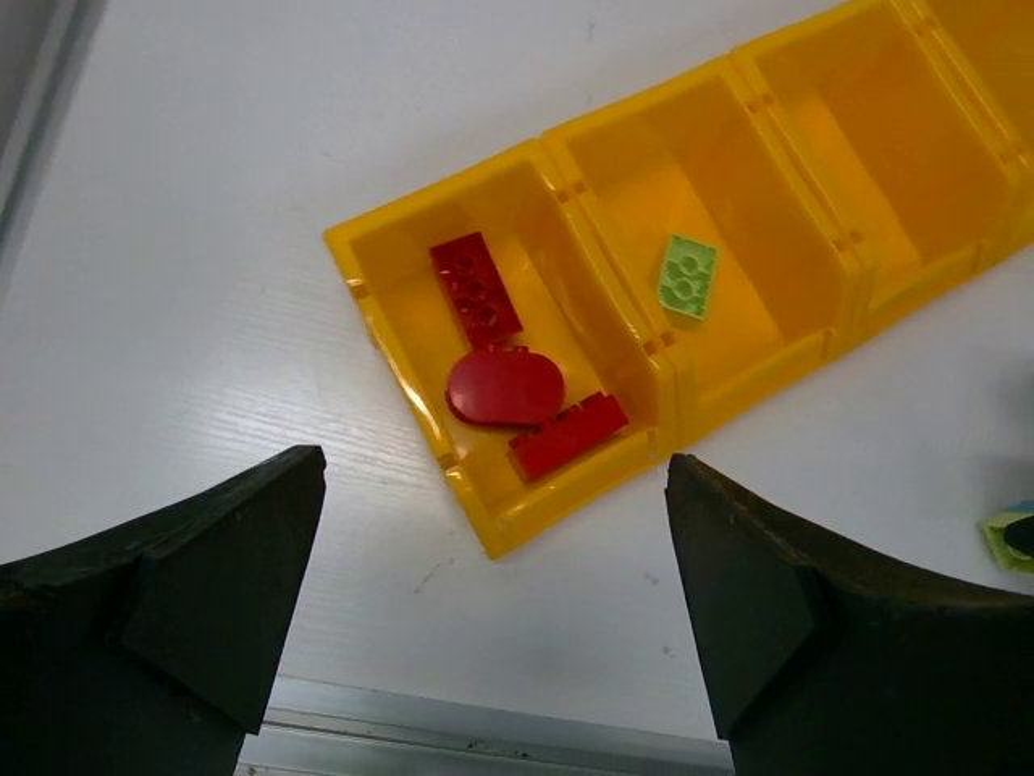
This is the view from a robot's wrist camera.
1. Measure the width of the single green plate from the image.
33 mm
